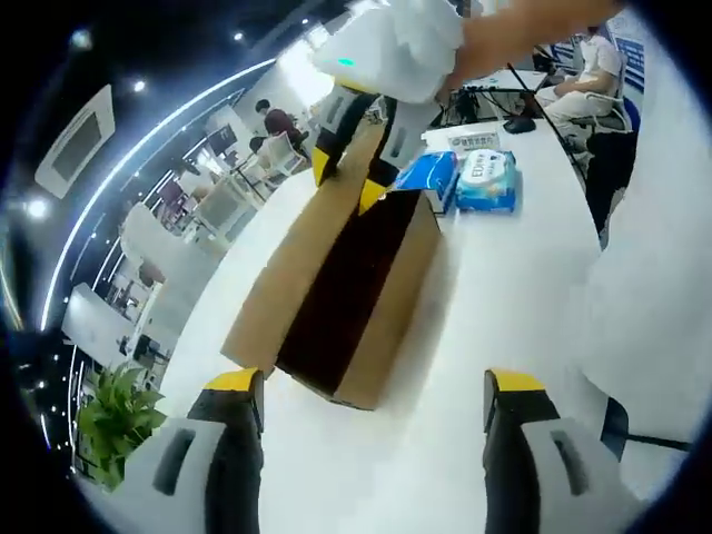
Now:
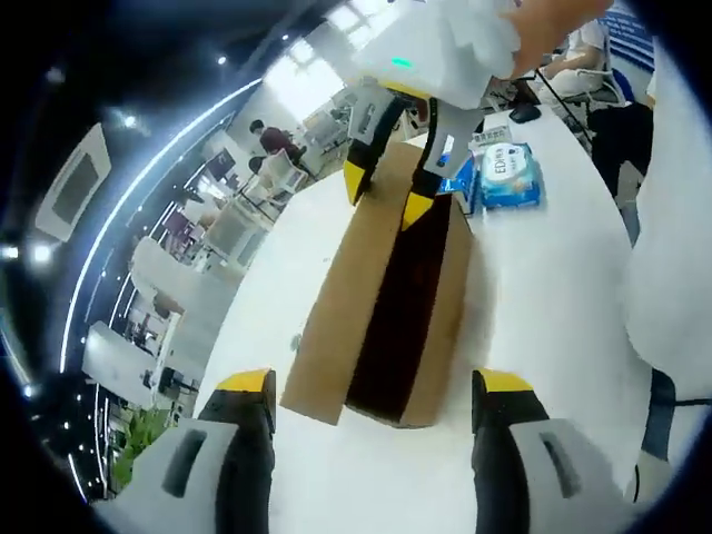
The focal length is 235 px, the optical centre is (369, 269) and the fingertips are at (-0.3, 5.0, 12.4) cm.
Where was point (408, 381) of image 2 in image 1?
[346, 358]
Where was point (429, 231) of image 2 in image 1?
[386, 220]
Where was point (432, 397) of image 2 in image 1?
[373, 380]
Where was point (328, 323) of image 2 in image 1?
[273, 291]
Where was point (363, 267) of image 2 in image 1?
[312, 246]
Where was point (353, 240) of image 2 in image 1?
[309, 219]
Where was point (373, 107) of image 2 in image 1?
[341, 99]
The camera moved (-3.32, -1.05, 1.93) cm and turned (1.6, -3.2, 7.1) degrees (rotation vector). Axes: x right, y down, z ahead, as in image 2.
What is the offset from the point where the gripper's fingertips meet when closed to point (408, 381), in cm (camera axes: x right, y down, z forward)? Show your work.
In image 1: (346, 358)
Lens distortion: too large to triangulate
Depth ≈ 19.4 cm
Right of the camera ≈ 3.6 cm
Down from the camera ≈ 10.1 cm
Offset = (right, down, depth) − fingertips = (3.6, 10.1, 19.4) − (-0.3, 5.0, 12.4) = (3.9, 5.1, 7.0) cm
Between the fingers? no
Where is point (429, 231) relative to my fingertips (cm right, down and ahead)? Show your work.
In image 1: (386, 220)
Lens distortion: too large to triangulate
Depth ≈ 28.3 cm
Right of the camera ≈ 7.5 cm
Down from the camera ≈ -4.7 cm
Offset = (right, down, depth) − fingertips = (7.5, -4.7, 28.3) − (-0.3, 5.0, 12.4) = (7.8, -9.7, 15.9) cm
Between the fingers? no
